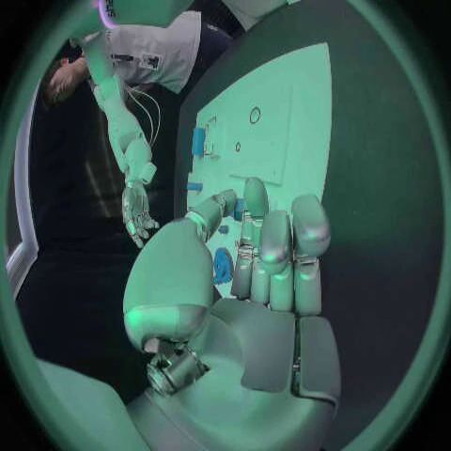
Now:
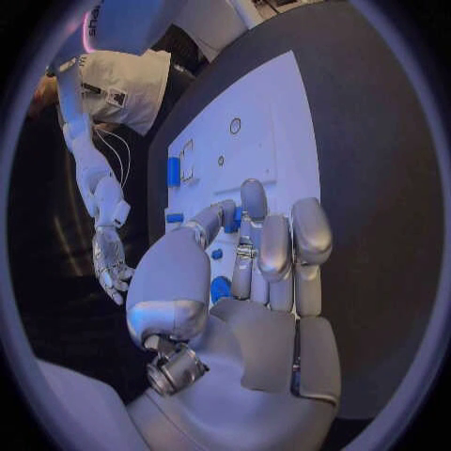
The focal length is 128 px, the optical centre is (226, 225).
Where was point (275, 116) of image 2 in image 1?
[293, 115]
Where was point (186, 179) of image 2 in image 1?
[207, 154]
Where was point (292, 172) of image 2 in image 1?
[298, 180]
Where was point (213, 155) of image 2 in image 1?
[232, 139]
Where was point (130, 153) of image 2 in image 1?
[160, 114]
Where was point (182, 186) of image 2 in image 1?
[205, 158]
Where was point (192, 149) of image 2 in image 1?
[215, 126]
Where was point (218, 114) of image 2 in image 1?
[241, 96]
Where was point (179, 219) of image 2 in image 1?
[199, 188]
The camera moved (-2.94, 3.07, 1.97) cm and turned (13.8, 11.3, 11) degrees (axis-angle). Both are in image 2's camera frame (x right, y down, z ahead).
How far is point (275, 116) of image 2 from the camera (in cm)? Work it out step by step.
Match in image 1: (293, 115)
Lens distortion: too large to triangulate
Depth ~ 13.9 cm
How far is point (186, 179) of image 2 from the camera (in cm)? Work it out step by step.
Match in image 1: (207, 154)
Lens distortion: too large to triangulate
Depth ~ 25.0 cm
